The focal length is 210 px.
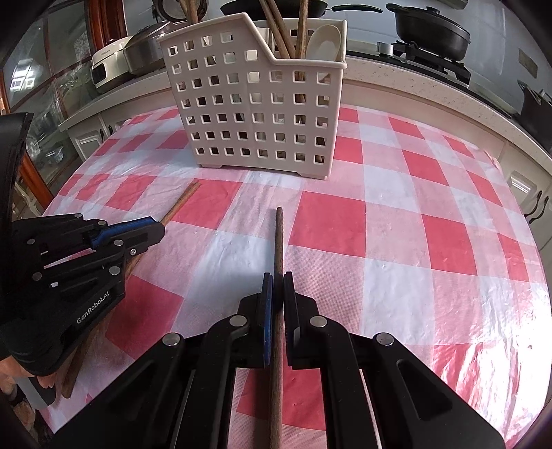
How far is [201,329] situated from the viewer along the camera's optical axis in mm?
115

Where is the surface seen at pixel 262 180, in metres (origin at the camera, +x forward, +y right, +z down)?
(0.196, -0.014, -0.045)

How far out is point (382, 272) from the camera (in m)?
0.132

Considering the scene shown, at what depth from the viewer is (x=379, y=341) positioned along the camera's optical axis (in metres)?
0.064

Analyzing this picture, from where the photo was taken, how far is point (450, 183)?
0.618ft

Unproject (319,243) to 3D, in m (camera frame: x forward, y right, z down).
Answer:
(0.150, 0.030, 0.011)

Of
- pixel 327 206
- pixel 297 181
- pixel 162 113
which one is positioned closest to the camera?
pixel 327 206

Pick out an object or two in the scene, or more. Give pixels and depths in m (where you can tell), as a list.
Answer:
- pale spoon [324, 41]
- light chopstick [182, 202]: 0.185 m
- cream perforated utensil basket [255, 107]: 0.148 m
- darker chopstick [278, 238]: 0.151 m

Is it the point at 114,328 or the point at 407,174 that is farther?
the point at 407,174

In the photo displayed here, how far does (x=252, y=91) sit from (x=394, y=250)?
16.1cm

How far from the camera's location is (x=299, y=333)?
0.247 feet

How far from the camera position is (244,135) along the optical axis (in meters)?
0.177

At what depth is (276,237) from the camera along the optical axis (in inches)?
5.99

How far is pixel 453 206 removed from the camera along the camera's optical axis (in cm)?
16.6

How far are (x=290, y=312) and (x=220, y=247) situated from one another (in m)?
0.084

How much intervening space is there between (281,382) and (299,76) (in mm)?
193

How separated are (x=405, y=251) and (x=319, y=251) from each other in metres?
0.069

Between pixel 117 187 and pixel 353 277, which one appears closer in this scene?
pixel 353 277
